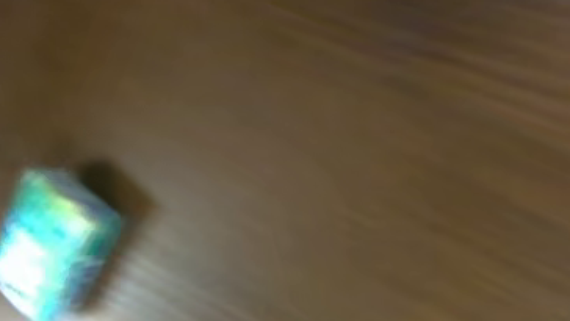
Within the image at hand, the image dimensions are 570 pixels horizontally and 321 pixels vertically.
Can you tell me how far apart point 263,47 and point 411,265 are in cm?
12.5

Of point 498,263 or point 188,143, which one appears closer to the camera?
point 498,263

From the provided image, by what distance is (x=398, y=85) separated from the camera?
8.86 inches

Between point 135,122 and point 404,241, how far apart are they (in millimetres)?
160

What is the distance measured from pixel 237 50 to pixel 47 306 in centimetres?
17.0

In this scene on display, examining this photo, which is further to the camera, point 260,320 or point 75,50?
point 75,50

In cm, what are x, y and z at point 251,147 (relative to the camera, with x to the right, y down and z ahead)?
(-1.7, -0.6, 25.2)

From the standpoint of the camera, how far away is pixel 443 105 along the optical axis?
0.217 metres

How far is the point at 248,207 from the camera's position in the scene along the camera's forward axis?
0.251 m

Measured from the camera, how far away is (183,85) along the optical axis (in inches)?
10.69

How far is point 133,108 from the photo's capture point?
284 mm

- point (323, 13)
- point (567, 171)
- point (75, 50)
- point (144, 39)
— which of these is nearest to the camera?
point (567, 171)

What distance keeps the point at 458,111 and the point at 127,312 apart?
7.92 inches

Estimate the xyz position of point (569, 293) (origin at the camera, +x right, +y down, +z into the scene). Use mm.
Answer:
(107, 50, 193)

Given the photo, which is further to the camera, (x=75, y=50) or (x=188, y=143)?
(x=75, y=50)

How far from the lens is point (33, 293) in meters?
0.268

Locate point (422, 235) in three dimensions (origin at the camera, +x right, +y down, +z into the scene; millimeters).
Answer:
(58, 32, 216)

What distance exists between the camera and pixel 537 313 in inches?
7.73

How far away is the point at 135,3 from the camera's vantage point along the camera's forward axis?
28.9cm

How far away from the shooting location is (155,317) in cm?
26.9

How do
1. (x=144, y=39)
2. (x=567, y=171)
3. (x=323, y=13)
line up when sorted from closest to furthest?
(x=567, y=171), (x=323, y=13), (x=144, y=39)

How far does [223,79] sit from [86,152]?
99mm

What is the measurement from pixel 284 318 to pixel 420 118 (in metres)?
0.111
